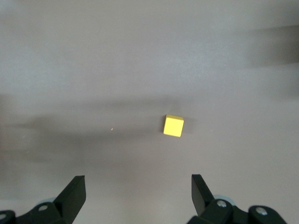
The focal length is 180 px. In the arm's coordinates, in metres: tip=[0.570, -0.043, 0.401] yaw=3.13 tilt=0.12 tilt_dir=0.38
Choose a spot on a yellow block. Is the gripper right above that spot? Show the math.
Yellow block: at (173, 125)
Where the gripper would land: (159, 111)
Offset right in the picture ≈ 0.039 m
Offset up in the picture ≈ -0.034 m
Picture right, in the arm's axes = (cos(yaw), sin(yaw)) = (cos(3.13), sin(3.13)) = (-1.000, 0.012)
Picture up, in the arm's axes = (-sin(yaw), cos(yaw)) = (-0.012, -1.000)
Move = offset right × picture right + offset up × picture up = 0.039 × (-1.000, 0.012) + (-0.034) × (-0.012, -1.000) = (-0.039, 0.034) m
Goal = tip + move = (0.570, -0.043) + (-0.039, 0.034) = (0.531, -0.009) m
Distance to move = √((-0.039)² + 0.034²) = 0.052 m
Lined up (within 0.02 m)? 0.052 ≥ 0.02, so no
